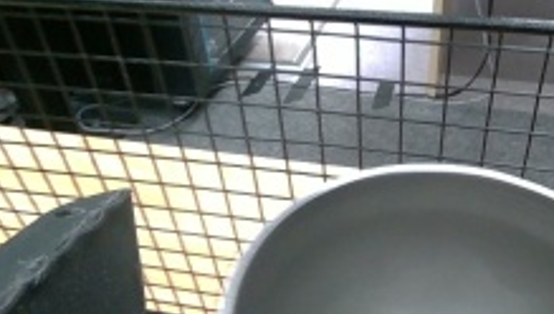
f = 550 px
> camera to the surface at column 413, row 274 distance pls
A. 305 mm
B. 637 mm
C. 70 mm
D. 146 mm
D
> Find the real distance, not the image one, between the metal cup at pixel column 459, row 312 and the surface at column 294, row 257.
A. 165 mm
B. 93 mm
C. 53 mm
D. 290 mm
C
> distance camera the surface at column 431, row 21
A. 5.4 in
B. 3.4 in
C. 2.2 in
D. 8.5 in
A
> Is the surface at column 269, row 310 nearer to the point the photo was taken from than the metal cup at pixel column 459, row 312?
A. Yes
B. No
A
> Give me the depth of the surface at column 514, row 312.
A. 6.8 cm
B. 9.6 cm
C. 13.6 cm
C
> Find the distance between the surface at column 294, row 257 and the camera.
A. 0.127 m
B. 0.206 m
A
